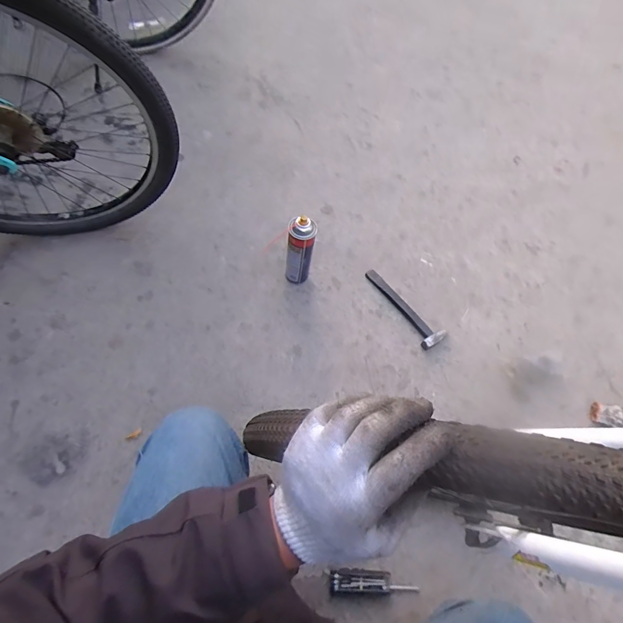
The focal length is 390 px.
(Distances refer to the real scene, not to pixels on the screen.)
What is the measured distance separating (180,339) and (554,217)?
1244 mm

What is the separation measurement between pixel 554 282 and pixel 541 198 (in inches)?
13.12

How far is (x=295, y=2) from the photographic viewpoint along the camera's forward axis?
1746 millimetres

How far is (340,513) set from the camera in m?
0.296

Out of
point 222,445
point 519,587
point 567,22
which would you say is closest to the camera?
point 222,445

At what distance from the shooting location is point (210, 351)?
97.0 centimetres

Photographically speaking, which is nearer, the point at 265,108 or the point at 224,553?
the point at 224,553

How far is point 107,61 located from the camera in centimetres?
76.0

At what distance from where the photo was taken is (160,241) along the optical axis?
108.7 cm

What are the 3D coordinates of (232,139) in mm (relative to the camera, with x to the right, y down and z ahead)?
(-278, -606, 1381)

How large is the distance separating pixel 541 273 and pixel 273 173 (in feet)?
2.969

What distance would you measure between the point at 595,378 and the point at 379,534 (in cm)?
99.2

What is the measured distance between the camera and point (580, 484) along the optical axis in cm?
25.5

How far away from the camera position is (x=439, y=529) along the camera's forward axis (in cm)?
79.9

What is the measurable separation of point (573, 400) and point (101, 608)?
3.570 feet

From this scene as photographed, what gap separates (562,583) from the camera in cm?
81.6

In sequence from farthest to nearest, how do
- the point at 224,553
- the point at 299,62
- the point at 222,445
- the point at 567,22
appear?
1. the point at 567,22
2. the point at 299,62
3. the point at 222,445
4. the point at 224,553

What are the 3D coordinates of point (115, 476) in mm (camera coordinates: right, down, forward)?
(-399, 336, 797)

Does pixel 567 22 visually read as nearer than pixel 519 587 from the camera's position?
No

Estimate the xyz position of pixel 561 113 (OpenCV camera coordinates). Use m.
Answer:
(1.040, -0.824, 1.627)

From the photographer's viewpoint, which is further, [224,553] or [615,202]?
[615,202]

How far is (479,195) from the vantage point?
1.302 m

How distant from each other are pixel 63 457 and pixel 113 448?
0.094 metres
